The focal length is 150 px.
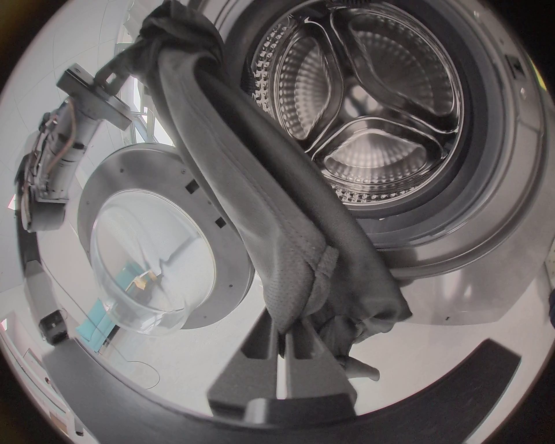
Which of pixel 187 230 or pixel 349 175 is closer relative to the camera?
pixel 187 230

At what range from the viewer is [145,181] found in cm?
20.4

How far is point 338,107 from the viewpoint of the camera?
30.1 cm

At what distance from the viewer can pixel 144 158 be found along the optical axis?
19.2 centimetres

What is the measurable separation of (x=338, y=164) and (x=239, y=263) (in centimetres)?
40.1

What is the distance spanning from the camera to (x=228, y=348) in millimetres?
504

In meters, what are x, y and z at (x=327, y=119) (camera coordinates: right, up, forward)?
(0.132, 0.274, 0.344)

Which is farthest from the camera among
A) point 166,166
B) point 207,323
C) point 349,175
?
point 349,175

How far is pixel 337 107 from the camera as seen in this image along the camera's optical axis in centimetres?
30.4

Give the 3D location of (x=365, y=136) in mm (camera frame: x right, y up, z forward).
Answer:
(231, 225, 329)

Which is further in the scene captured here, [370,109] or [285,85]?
[285,85]

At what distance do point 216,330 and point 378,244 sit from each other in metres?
0.791

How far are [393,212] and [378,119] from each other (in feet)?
0.843

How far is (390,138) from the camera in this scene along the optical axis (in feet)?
0.974

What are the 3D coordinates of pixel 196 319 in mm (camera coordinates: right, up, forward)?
(-204, -244, 305)

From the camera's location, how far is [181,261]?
24.8 cm

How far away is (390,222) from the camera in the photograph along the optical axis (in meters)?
0.175

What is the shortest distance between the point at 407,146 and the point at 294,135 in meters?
0.331

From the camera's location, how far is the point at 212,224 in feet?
0.827

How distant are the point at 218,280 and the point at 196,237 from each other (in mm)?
104

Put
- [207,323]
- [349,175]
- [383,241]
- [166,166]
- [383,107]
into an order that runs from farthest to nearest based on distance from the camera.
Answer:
[349,175] → [207,323] → [383,107] → [166,166] → [383,241]

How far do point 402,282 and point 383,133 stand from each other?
344 millimetres

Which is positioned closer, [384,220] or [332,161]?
[384,220]
